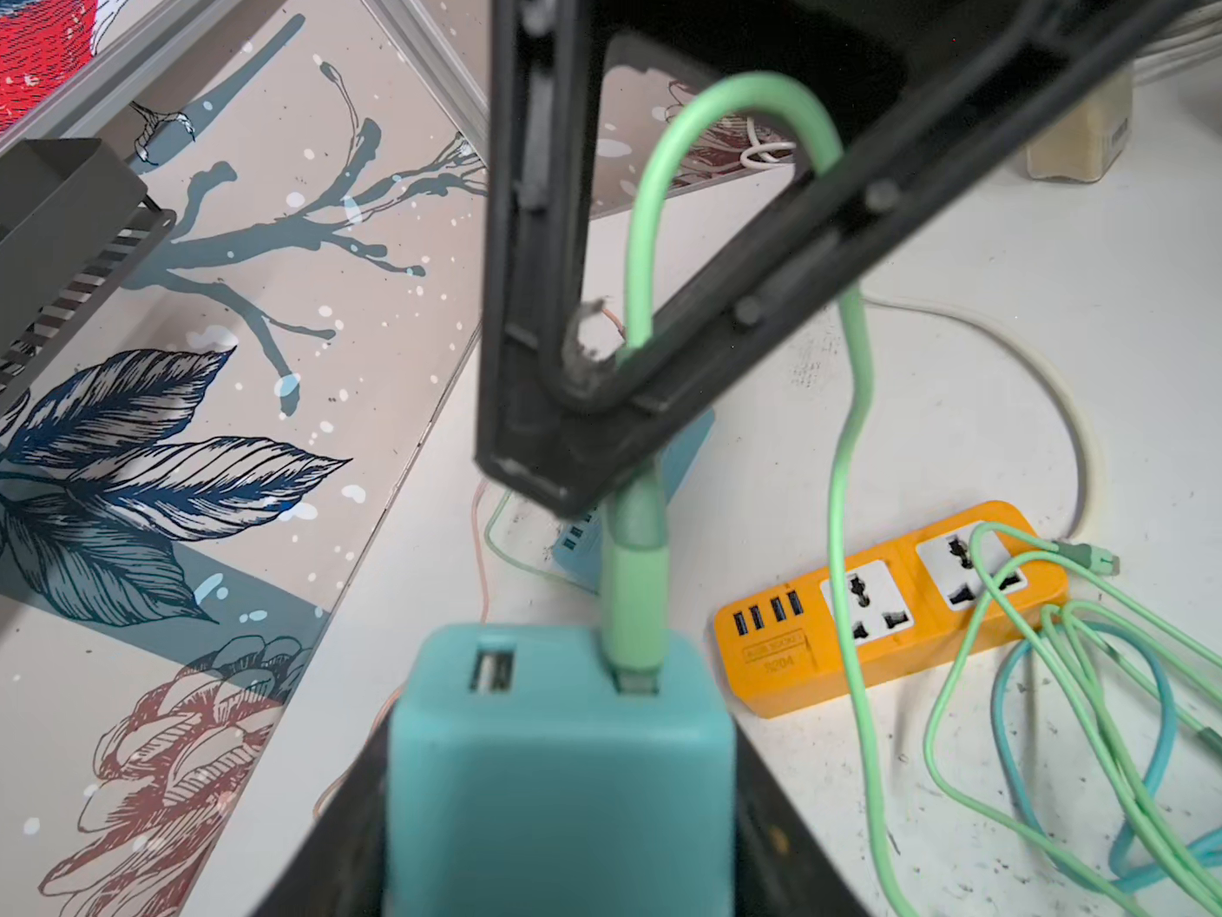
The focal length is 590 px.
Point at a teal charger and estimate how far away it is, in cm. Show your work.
Pixel: (555, 763)
Opposite edges: (387, 772), (735, 776)
Size in the image = sqrt((735 - 387)**2 + (776 - 772)**2) = 348 px
Actual size ~ 3.8 cm
Distance = focal length * actual size / size in the image = 590 * 3.8 / 348 = 6.4 cm
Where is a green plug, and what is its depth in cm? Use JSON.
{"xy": [637, 590], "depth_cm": 7.0}
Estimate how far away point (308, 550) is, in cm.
62.0
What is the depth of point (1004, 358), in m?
0.353
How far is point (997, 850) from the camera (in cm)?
24.1
